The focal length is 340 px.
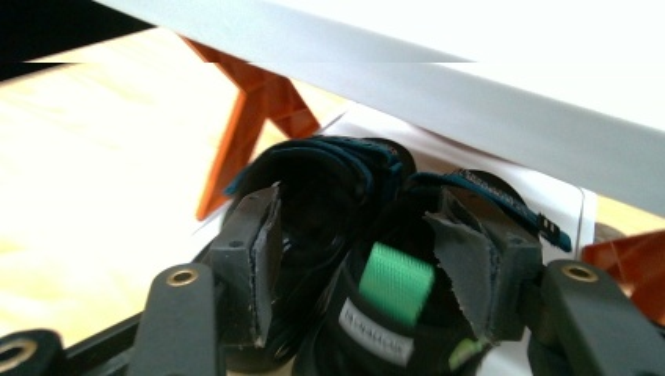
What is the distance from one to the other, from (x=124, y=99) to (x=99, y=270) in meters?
0.200

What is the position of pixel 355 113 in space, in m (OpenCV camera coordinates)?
(0.023, -0.075, 0.343)

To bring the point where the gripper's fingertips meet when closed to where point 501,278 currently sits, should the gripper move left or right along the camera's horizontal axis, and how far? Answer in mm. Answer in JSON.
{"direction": "right", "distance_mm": 28}

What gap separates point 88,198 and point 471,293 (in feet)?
0.863

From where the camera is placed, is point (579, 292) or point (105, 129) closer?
point (579, 292)

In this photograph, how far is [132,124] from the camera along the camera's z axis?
1.010 feet

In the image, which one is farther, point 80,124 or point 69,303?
point 80,124

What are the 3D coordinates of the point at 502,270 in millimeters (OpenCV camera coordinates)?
(37, 18, 73)

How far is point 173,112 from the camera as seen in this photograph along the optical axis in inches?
12.89

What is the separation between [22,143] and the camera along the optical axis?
275 mm

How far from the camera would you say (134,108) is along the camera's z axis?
0.325 m

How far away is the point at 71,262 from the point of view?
0.672ft

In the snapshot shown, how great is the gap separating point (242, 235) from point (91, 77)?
0.388 m

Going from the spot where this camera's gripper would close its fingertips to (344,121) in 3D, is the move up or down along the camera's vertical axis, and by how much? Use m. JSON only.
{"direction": "up", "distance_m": 0.071}

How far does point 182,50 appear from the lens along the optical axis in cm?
42.0

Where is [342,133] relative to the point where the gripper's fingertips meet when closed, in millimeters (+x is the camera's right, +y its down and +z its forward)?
(1, -56, 204)

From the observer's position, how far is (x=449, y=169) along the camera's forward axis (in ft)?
0.961

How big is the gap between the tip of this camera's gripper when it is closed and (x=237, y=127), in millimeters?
124

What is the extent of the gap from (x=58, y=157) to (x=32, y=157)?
19 millimetres

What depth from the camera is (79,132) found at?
29.2 centimetres

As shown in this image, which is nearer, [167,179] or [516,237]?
[516,237]

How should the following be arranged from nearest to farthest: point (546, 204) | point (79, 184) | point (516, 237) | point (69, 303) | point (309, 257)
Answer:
point (516, 237) → point (309, 257) → point (69, 303) → point (79, 184) → point (546, 204)

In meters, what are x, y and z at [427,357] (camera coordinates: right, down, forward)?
(0.026, 0.047, 0.093)

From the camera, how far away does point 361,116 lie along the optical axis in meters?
0.339

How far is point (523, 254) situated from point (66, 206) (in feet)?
0.911

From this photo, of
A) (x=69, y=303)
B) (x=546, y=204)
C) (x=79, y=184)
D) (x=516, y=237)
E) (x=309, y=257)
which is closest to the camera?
(x=516, y=237)

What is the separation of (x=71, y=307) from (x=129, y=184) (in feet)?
0.324
